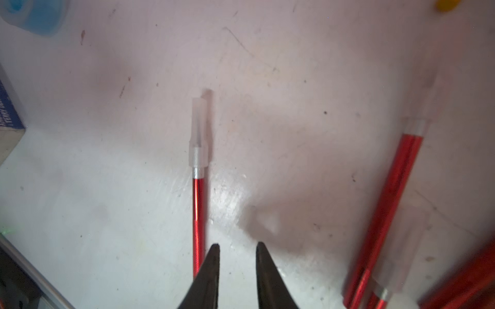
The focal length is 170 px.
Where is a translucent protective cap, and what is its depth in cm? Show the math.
Location: (410, 223)
Edges: (384, 288), (416, 207)
Apparent size = sqrt((416 - 384)^2 + (288 - 207)^2) = 87 px
Physical size: about 4.6 cm
Distance from the camera = focal length * physical size / apparent size = 170 * 4.6 / 87 = 9.0 cm
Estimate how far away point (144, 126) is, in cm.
13.0
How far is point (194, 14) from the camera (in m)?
0.111
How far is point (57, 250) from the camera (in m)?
0.174
